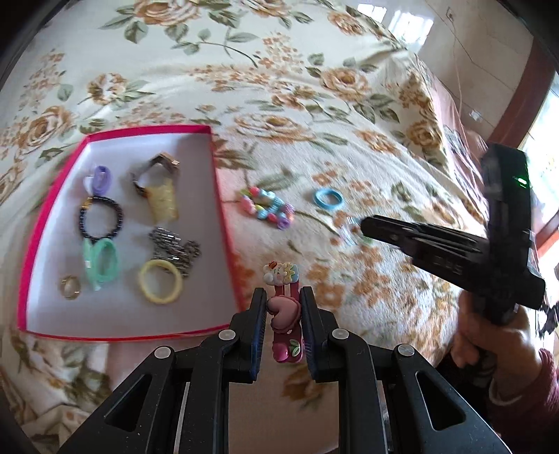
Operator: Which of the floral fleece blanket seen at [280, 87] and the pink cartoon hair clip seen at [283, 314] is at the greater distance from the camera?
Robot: the floral fleece blanket
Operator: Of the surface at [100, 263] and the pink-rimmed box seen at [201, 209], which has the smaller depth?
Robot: the surface at [100, 263]
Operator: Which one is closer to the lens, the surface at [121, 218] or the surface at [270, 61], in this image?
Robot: the surface at [121, 218]
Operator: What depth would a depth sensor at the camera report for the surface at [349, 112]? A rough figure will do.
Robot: roughly 52 cm
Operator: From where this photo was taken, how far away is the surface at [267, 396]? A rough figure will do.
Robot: roughly 13 cm
